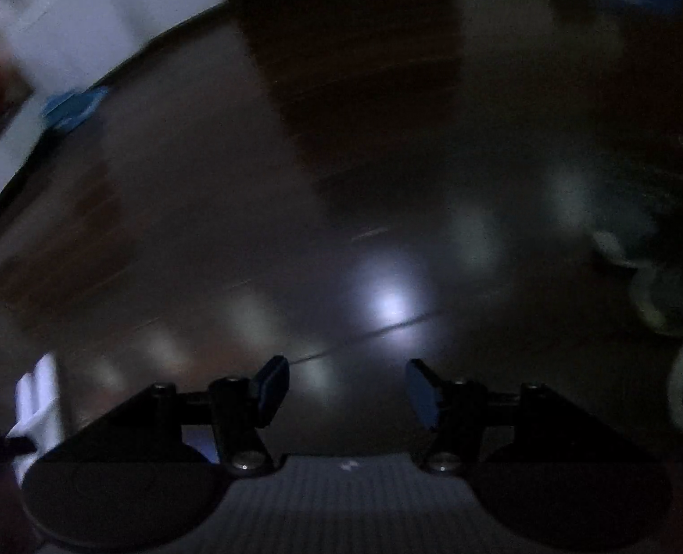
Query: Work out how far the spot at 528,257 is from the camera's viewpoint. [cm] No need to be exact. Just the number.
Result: 31
